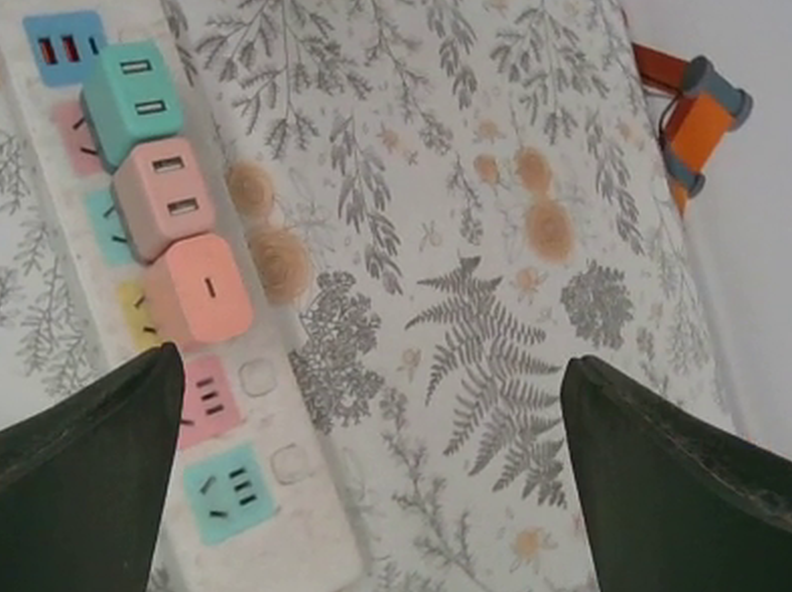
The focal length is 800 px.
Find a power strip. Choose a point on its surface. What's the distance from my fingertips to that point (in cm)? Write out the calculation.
Where the fingertips would meet: pixel (371, 370), depth ≈ 14.9 cm
Power strip: pixel (258, 534), depth ≈ 34.3 cm
Forward = object depth - fingertip depth = 34.3 - 14.9 = 19.4 cm
Right of the fingertips ≈ -5.1 cm
Down from the fingertips ≈ 9.6 cm
Distance = sqrt(forward^2 + right^2 + down^2) = sqrt(19.4^2 + (-5.1)^2 + 9.6^2) = 22.2 cm
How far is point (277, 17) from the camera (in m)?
0.450
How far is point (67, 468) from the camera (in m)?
0.096
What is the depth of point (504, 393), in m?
0.465
